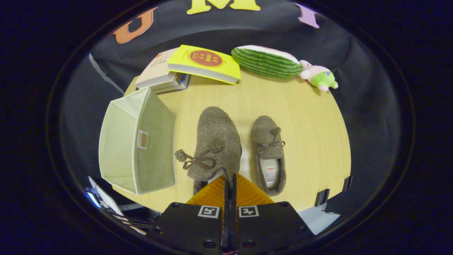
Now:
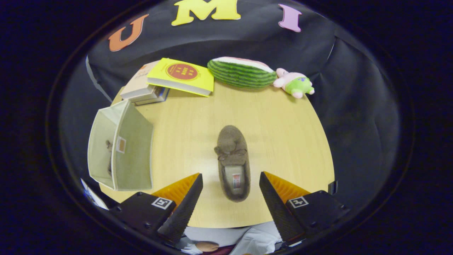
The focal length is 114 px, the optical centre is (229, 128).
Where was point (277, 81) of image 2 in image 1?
[303, 73]
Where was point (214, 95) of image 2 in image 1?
[241, 83]
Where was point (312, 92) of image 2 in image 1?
[336, 86]
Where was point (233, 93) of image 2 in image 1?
[261, 82]
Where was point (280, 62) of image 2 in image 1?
[301, 54]
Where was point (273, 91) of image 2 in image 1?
[299, 83]
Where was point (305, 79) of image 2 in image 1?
[330, 73]
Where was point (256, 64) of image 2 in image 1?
[284, 54]
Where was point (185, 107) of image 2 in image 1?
[211, 96]
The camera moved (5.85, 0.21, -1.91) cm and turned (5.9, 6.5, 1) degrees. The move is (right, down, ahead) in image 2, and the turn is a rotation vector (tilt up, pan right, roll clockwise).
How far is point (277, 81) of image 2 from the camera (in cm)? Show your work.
In image 1: (303, 73)
Lens distortion: too large to triangulate
Depth ~ 42.5 cm
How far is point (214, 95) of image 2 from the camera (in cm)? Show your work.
In image 1: (241, 83)
Lens distortion: too large to triangulate
Depth ~ 44.3 cm
